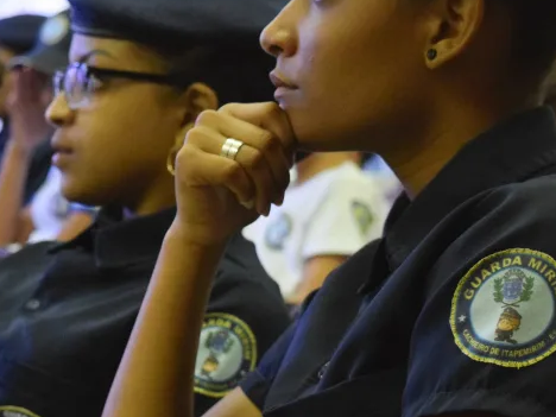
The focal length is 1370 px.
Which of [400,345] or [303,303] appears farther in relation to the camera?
[303,303]

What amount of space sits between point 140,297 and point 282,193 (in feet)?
1.52

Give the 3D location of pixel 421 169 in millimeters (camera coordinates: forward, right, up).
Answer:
(1173, 122, 34)

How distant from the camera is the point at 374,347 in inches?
42.1

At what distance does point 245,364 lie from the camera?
158 cm

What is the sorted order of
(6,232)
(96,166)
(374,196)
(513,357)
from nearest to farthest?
(513,357) < (96,166) < (374,196) < (6,232)

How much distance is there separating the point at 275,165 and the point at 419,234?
0.59ft

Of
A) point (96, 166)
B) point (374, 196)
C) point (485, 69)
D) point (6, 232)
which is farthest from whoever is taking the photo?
point (6, 232)

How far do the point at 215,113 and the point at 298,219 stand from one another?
2.00 meters

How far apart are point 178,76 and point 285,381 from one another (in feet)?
2.11

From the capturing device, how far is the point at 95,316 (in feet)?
5.53

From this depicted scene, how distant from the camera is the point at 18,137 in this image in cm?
425

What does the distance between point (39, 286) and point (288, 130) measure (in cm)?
65

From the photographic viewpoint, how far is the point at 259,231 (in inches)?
139

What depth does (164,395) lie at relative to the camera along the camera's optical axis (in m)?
1.31

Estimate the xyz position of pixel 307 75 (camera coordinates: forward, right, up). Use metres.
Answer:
(1.16, 0.02, 0.11)

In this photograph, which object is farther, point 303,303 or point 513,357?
point 303,303

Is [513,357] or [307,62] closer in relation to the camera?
[513,357]

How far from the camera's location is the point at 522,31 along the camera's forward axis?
3.71 feet

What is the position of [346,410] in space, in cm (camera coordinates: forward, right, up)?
(108, 5, -16)

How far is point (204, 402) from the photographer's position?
5.15ft

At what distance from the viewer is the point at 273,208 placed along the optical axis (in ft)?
11.1

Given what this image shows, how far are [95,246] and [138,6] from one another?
0.31 metres
